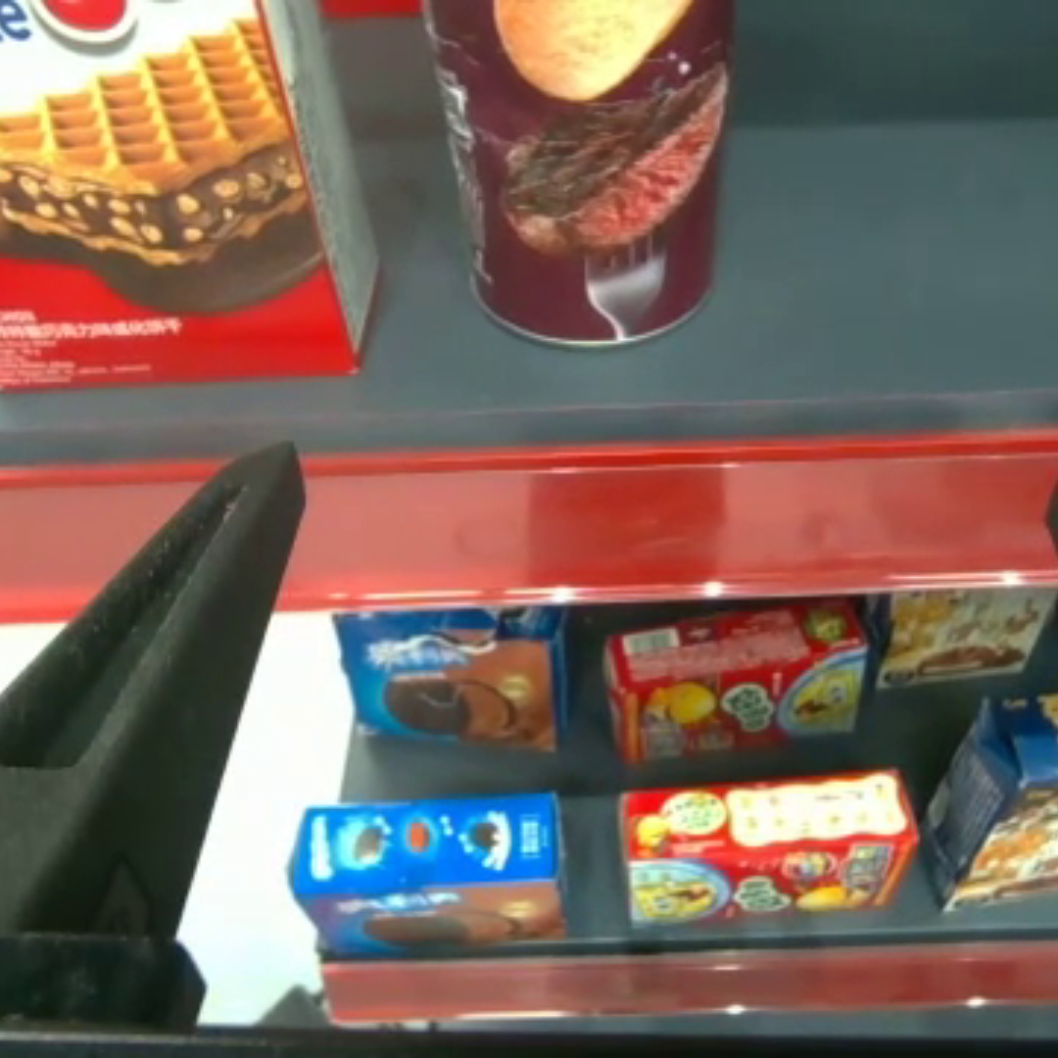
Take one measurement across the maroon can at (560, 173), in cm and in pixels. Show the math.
True size ≈ 5.6 cm
Edges: (456, 173), (712, 173)
Size in pixels = 712 − 456 = 256 px
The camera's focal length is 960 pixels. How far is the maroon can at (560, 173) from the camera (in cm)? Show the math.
Depth = focal length × true size / size in pixels = 960 × 5.6 / 256 = 21.0 cm
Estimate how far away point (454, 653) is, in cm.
50.2
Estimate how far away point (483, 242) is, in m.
0.220
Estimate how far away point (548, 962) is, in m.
0.485
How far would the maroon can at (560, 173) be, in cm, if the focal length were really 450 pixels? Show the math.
Depth = focal length × true size / size in pixels = 450 × 5.6 / 256 = 9.8 cm
